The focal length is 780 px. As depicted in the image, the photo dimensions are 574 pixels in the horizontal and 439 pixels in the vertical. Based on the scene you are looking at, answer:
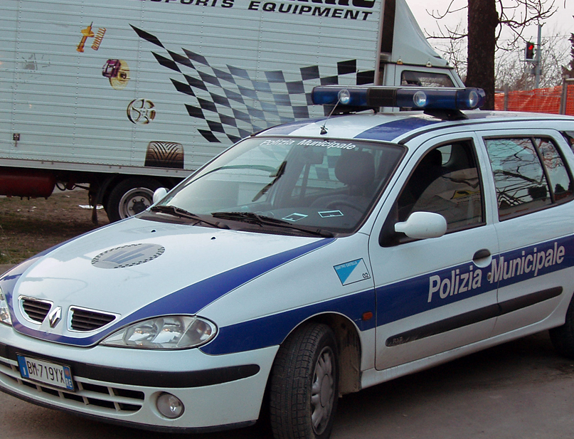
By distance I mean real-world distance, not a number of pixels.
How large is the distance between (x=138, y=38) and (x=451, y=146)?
6778 millimetres

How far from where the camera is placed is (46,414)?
4.43m

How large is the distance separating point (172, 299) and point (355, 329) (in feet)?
3.46

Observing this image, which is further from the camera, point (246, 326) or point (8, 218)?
point (8, 218)

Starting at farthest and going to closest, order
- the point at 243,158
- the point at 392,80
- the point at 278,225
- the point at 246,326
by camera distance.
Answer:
the point at 392,80
the point at 243,158
the point at 278,225
the point at 246,326

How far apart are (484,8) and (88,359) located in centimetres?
815

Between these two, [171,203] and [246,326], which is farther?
[171,203]

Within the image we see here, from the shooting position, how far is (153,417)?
360 cm

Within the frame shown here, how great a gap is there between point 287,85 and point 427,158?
6.34 m

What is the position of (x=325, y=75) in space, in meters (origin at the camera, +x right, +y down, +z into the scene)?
(0.54, -2.02, 10.91)

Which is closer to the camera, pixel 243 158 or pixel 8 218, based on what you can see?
pixel 243 158

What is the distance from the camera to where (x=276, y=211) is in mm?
4579

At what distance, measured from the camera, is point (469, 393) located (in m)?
5.08

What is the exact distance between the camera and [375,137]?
4.87 meters

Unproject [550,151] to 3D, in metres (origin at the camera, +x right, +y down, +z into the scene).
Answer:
(1.91, -0.49, 5.63)

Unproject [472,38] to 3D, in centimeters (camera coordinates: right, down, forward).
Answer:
(244, -237, 1022)

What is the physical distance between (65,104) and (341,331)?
751 centimetres

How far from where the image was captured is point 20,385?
391cm

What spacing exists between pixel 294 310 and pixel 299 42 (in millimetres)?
7635

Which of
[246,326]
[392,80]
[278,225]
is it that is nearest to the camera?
[246,326]

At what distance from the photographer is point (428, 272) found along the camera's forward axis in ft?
14.7

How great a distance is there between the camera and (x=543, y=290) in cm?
531

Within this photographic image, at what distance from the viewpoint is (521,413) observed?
473 cm
